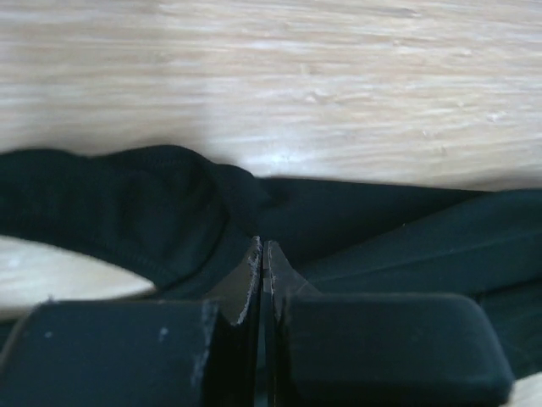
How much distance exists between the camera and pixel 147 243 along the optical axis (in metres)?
0.188

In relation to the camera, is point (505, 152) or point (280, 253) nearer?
point (280, 253)

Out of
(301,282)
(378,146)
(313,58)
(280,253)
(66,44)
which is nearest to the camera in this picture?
(301,282)

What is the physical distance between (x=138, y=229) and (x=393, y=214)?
0.174m

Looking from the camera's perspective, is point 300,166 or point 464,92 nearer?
point 300,166

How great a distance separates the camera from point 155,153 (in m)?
0.177

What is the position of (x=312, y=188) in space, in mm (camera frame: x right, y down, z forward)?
(26, -11, 216)

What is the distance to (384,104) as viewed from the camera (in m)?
0.221

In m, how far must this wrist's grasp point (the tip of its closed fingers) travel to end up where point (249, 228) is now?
0.056

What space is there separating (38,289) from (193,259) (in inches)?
3.23

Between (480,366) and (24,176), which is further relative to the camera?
(24,176)

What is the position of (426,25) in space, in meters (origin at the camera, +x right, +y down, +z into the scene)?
(0.102, -0.118, 0.217)

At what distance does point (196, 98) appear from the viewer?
0.179 m

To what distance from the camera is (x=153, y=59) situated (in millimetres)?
167

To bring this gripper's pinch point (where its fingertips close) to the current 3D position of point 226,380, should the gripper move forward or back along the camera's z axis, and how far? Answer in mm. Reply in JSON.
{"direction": "back", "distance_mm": 103}

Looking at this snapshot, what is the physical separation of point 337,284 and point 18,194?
19.4 centimetres

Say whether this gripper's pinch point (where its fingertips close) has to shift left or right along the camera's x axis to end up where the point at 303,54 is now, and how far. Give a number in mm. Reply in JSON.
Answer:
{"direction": "right", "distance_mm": 22}

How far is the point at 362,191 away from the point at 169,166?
128 millimetres

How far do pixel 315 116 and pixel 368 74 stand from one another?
1.79 inches

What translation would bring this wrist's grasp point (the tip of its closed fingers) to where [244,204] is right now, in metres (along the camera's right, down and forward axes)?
(-0.013, -0.019, 0.050)

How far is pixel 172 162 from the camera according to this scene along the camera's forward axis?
18.2cm

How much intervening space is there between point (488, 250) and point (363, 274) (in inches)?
4.78

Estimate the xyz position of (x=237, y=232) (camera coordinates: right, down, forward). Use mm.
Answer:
(-21, 17, 203)

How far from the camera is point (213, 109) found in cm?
18.3

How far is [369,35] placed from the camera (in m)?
0.205

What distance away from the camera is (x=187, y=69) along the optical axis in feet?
0.570

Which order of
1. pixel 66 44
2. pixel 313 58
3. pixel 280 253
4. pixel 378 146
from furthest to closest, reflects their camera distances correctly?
pixel 378 146 → pixel 313 58 → pixel 66 44 → pixel 280 253
